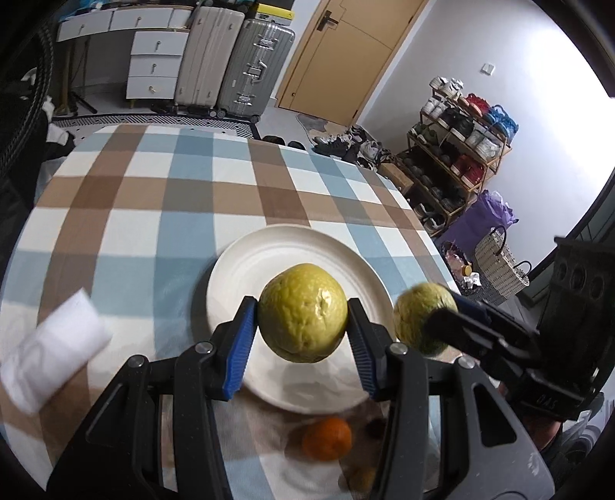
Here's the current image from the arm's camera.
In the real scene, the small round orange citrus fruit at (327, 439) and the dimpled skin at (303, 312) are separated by 11.6 centimeters, point to point.
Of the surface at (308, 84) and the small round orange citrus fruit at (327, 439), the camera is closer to the small round orange citrus fruit at (327, 439).
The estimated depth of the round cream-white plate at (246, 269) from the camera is 22.8 centimeters.
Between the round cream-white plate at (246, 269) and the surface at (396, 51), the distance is 263.0 centimeters.
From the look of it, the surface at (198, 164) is 31.6 centimeters from the camera.
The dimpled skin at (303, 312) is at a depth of 9.9 centimeters.
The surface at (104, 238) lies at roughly 18.5 centimeters from the camera.
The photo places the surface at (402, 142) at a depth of 190.2 centimeters.
